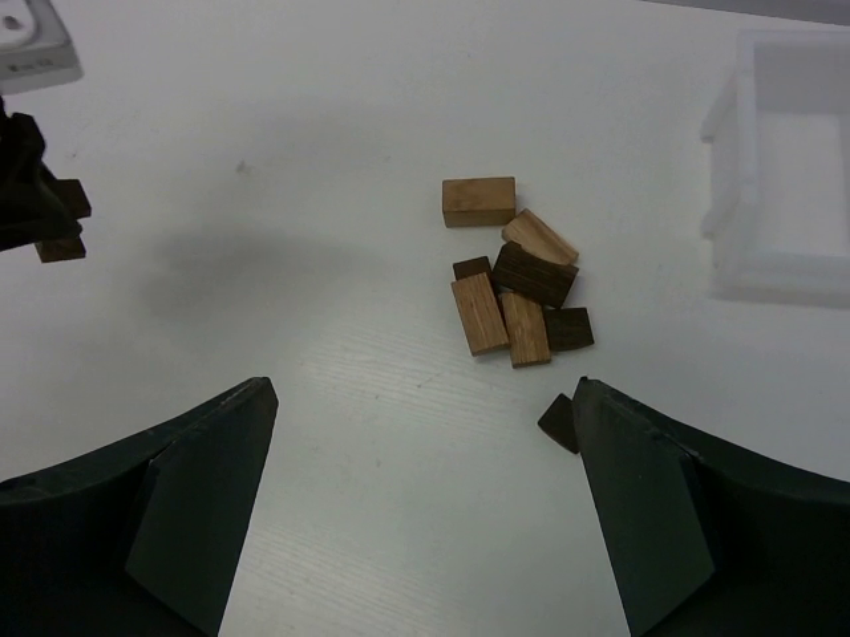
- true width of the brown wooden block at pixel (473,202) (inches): 1.4
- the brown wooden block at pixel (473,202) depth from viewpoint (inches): 16.7
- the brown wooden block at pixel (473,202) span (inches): 2.3
